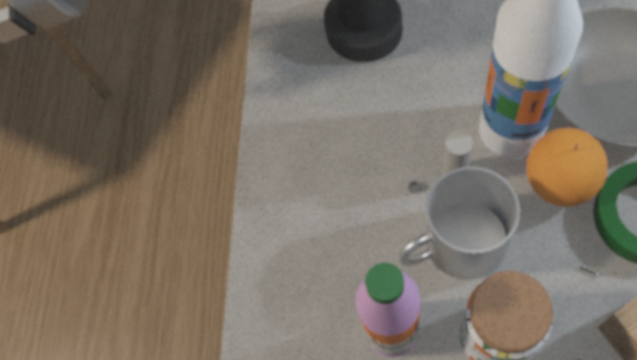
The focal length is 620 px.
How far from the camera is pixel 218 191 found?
144.6 centimetres

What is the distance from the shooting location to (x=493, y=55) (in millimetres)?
575

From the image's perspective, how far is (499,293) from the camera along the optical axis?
511 mm

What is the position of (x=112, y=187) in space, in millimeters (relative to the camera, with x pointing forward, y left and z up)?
(1489, 449, -21)

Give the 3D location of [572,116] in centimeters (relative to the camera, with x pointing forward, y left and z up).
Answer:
(67.5, -28.7, 7.3)

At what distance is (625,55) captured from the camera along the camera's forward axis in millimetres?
719

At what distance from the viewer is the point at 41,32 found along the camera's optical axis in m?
1.72

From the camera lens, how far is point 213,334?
4.275ft

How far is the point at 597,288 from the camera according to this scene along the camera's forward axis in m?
0.61

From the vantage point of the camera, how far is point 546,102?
590 millimetres

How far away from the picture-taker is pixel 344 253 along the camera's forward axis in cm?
66.6
